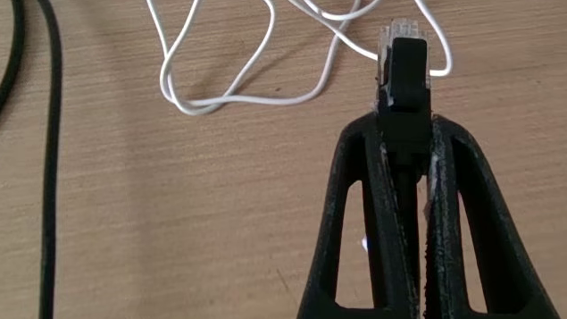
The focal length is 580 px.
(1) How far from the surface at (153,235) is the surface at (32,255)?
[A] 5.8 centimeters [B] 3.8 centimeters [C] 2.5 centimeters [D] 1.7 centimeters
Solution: A
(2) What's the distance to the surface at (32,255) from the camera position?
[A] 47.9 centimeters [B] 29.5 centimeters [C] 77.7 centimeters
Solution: B
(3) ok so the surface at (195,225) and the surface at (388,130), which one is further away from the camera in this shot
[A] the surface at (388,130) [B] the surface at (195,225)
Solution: B
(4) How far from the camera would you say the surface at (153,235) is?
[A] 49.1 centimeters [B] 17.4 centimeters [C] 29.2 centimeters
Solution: C
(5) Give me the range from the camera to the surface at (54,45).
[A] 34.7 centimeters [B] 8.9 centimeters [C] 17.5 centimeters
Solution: A
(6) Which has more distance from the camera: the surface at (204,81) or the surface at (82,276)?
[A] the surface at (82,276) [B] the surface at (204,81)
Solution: B
